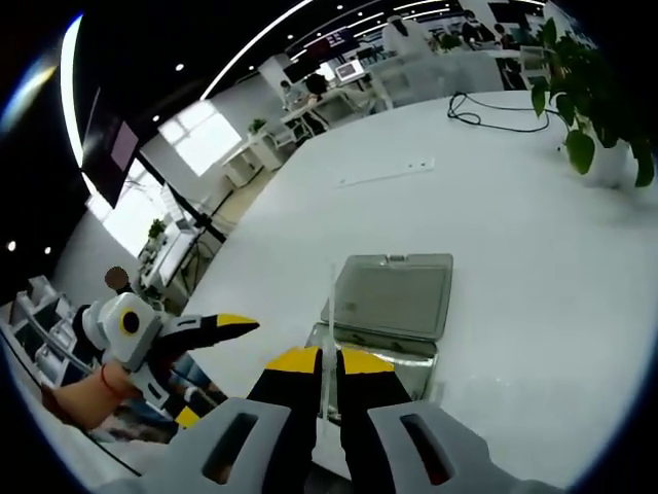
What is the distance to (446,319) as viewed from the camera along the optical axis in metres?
0.231

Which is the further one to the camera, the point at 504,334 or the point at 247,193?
the point at 247,193

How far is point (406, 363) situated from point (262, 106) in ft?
22.149

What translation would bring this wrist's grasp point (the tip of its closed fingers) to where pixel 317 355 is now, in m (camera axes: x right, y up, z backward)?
(-0.010, 0.010, 0.027)

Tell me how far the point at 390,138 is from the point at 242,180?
4459mm

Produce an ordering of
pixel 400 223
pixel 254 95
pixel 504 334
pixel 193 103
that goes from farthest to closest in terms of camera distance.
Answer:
pixel 254 95 > pixel 193 103 > pixel 400 223 > pixel 504 334

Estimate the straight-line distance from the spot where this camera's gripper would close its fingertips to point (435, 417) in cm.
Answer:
8.2

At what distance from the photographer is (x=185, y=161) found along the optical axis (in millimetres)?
3853

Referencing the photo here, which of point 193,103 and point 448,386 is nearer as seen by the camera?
point 448,386

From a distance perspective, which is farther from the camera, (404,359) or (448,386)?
(404,359)

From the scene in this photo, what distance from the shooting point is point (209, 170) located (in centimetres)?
428.7

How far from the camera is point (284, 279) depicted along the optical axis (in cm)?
44.6

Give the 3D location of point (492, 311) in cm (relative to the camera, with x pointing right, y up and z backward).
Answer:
(19.6, -7.2, -20.1)

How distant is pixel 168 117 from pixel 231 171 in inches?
91.95

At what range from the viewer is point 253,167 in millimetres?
4501

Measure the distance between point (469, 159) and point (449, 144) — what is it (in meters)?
0.096

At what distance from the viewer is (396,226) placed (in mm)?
373

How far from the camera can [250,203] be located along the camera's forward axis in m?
3.394

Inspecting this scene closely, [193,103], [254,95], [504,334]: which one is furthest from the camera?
[254,95]

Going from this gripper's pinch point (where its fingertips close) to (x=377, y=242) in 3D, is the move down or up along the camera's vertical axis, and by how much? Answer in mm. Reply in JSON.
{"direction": "up", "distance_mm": 78}

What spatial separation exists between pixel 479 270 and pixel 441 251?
68 millimetres

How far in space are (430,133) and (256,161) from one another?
469.3 centimetres

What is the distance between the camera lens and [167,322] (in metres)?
0.201

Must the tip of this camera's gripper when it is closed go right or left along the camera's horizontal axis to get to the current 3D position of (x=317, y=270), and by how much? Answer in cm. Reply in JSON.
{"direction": "left", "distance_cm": 2.8}

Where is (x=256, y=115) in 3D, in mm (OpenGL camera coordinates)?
(-2041, 3777, -4952)

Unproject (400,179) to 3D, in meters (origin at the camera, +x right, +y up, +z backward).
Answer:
(0.160, 0.163, -0.456)

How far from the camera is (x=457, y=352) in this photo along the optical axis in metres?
0.199
